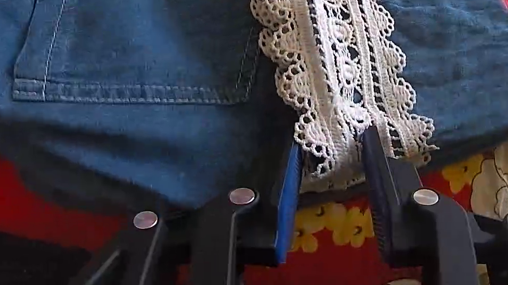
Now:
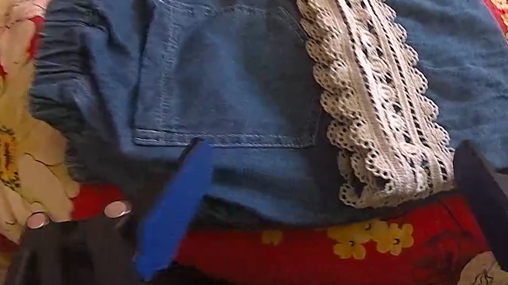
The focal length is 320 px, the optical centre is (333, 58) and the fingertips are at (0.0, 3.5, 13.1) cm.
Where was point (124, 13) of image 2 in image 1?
out of view
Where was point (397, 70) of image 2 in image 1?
[356, 3]
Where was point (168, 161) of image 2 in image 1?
[47, 122]
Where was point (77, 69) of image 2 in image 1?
out of view
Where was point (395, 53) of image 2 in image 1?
out of view
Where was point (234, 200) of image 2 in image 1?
[129, 178]
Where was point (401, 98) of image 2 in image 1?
[359, 39]
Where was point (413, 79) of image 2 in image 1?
[376, 17]
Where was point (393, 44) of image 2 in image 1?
out of view
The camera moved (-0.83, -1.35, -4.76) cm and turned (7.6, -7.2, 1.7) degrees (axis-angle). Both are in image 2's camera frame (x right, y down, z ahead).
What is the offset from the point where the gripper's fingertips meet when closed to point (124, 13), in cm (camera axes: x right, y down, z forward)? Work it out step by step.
In image 1: out of view, so can't triangulate
Estimated depth ≈ 15.6 cm
Right of the camera ≈ -12.2 cm
Down from the camera ≈ -2.6 cm
Offset = (right, down, depth) - fingertips = (-12.2, -2.6, 15.6) - (0.0, 3.5, 13.1) = (-12.2, -6.1, 2.5) cm
Between the fingers? no
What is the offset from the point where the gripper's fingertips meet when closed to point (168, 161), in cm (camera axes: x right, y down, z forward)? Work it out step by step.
In image 1: (47, 122)
Lens distortion: too large to triangulate
Estimated depth ≈ 12.7 cm
Right of the camera ≈ -7.5 cm
Down from the camera ≈ 4.7 cm
Offset = (right, down, depth) - fingertips = (-7.5, 4.7, 12.7) - (0.0, 3.5, 13.1) = (-7.5, 1.2, -0.4) cm
Between the fingers? no
